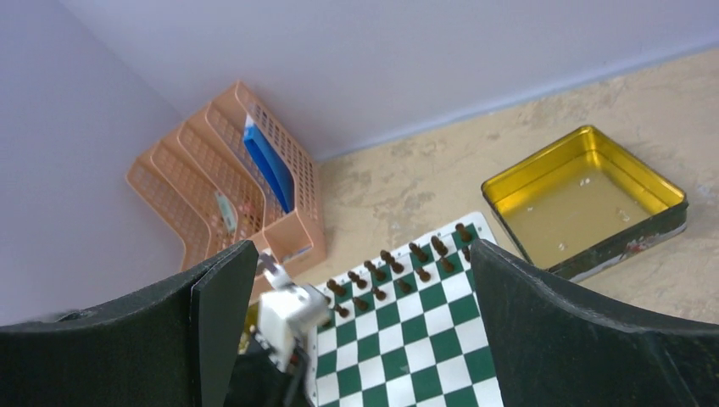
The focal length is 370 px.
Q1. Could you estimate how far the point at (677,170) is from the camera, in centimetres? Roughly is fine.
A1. 45 centimetres

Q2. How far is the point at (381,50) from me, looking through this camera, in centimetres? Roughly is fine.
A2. 69 centimetres

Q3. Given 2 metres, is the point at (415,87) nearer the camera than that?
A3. yes

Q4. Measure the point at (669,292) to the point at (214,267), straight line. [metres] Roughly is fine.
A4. 0.45 metres

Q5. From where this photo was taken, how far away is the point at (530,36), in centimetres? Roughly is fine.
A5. 61 centimetres

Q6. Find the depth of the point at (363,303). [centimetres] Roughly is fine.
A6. 57 centimetres

